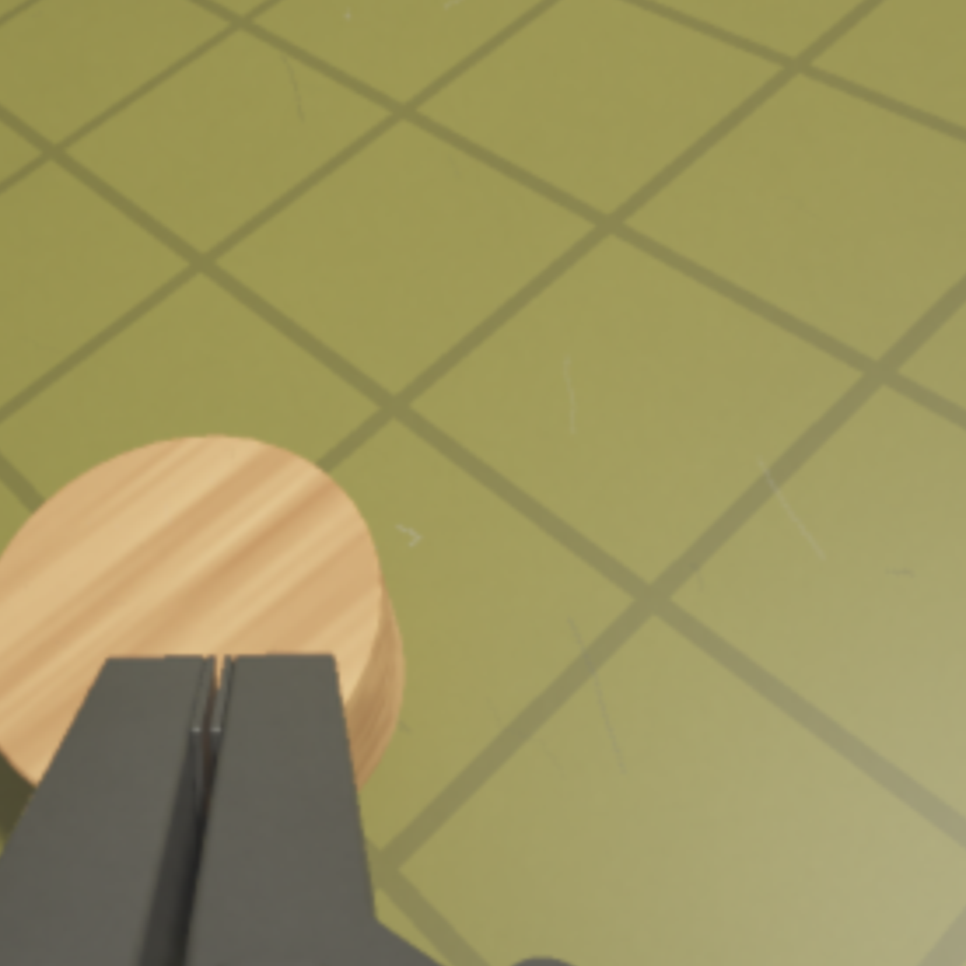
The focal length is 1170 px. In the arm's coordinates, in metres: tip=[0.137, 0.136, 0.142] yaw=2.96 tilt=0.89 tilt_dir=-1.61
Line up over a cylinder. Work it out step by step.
Cylinder: at (183, 586)
Where the gripper would land if it went straight down: (325, 904)
Offset right in the image ~ -0.014 m
Offset up in the image ~ 0.037 m
Image right, in the arm's axes = (cos(yaw), sin(yaw)) = (cos(2.96), sin(2.96)) = (-0.984, 0.181)
Image up, in the arm's axes = (-sin(yaw), cos(yaw)) = (-0.181, -0.984)
Move = offset right * image right + offset up * image up = -0.014 * (-0.984, 0.181) + 0.037 * (-0.181, -0.984) = (0.007, -0.039) m
Target = tip + move = (0.137, 0.136) + (0.007, -0.039) = (0.144, 0.097) m
Length of the move = sqrt(0.007**2 + (-0.039)**2) = 0.040 m
Lined up before moving (within 0.02 m)? 0.040 >= 0.02, so no
